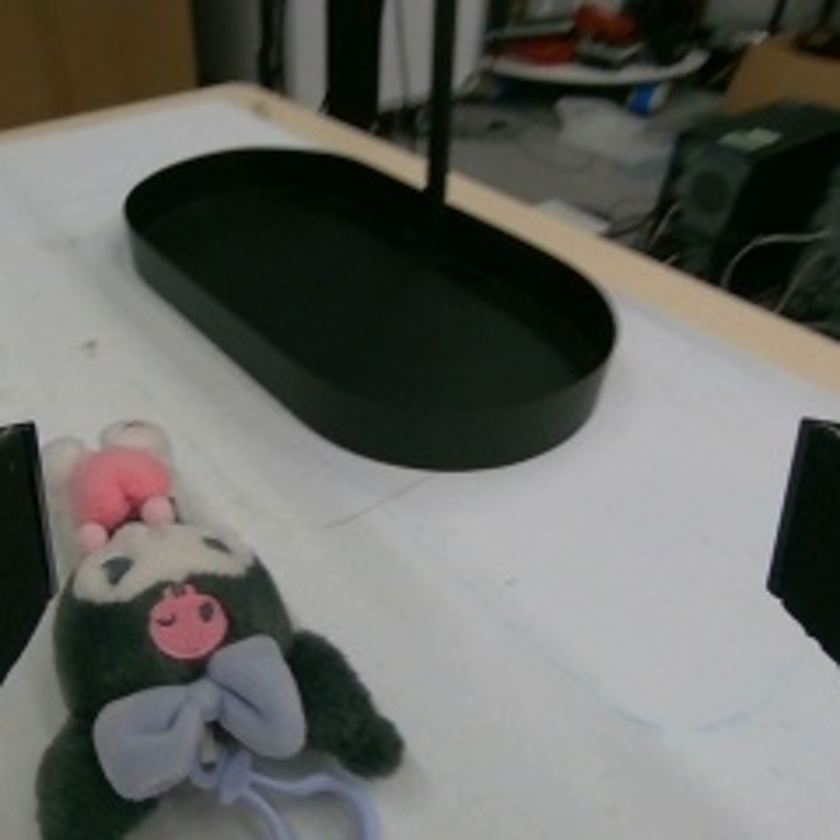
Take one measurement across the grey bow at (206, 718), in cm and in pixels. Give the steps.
True span ≈ 4.6 cm
Opposite edges: (98, 754), (294, 689)
Span in the image = √((294 − 98)² + (754 − 689)²) = 206 px
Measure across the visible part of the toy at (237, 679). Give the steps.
True span ≈ 7.6 cm
Opposite edges: (61, 679), (358, 679)
Span in the image = 358 − 61 = 297 px
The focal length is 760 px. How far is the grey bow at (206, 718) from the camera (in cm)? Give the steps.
Distance from the camera = focal length × true span / span in the image = 760 × 4.6 / 206 = 17.0 cm
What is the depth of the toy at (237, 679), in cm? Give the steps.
Distance from the camera = focal length × true span / span in the image = 760 × 7.6 / 297 = 19.4 cm
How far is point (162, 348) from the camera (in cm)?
36.7
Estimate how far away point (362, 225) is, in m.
0.464
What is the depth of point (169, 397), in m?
0.338
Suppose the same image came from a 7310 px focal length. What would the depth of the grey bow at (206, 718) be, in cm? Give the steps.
Distance from the camera = focal length × true span / span in the image = 7310 × 4.6 / 206 = 163.2 cm
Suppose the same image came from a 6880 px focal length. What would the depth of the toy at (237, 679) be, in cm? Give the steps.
Distance from the camera = focal length × true span / span in the image = 6880 × 7.6 / 297 = 176.1 cm
